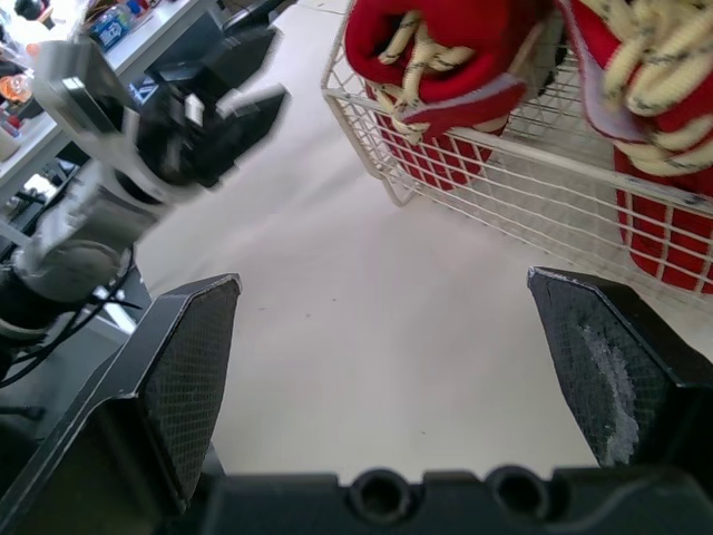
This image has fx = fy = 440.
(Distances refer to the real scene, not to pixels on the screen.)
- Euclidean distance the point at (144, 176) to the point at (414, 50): 18.0 centimeters
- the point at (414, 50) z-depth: 19.5 centimeters
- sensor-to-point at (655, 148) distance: 13.6 centimeters
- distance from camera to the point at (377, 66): 21.1 centimeters
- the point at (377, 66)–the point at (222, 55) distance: 11.4 centimeters
